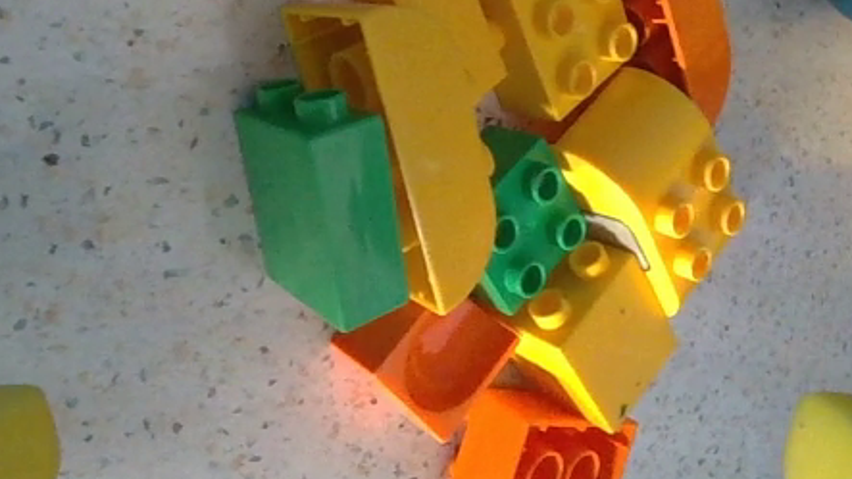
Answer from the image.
[request] Looking down the gripper's axis, how far ahead of the tips is the small green lego @ <543, 226>? Roughly is fine.
[reply] 85 mm
[request] Would the gripper have to move left or right to meet the small green lego @ <543, 226>?
[reply] right
